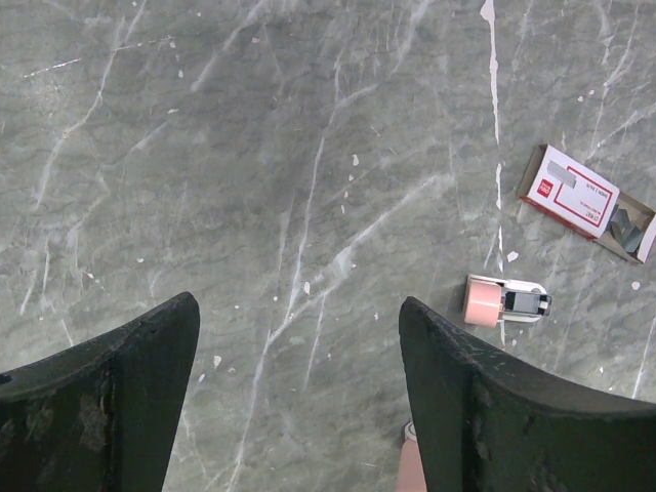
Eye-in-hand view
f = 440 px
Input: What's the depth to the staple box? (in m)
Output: 0.295
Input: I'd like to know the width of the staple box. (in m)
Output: 0.041
